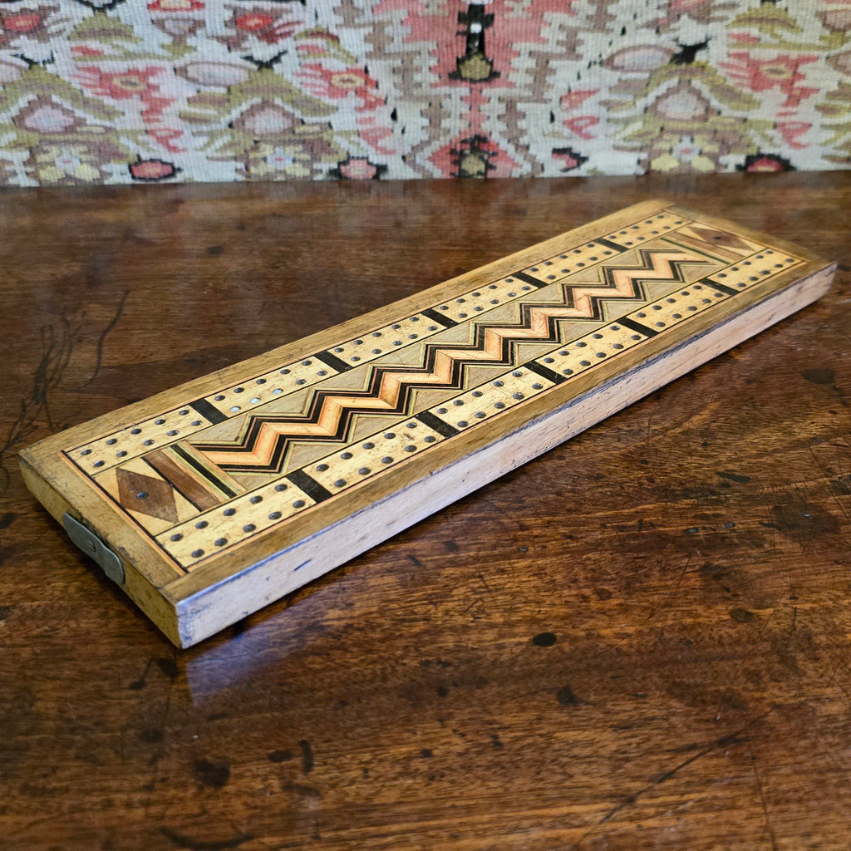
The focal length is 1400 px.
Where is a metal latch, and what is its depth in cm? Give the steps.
Pixel: (95, 548)
Opposite edges: (62, 515), (123, 582)
Size in pixels = sqrt((123 - 62)^2 + (582 - 515)^2) = 91 px
Actual size: about 3.1 cm
Distance from the camera = focal length * actual size / size in pixels = 1400 * 3.1 / 91 = 47.7 cm
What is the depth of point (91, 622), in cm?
46.9
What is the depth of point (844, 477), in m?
0.540
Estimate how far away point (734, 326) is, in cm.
61.4
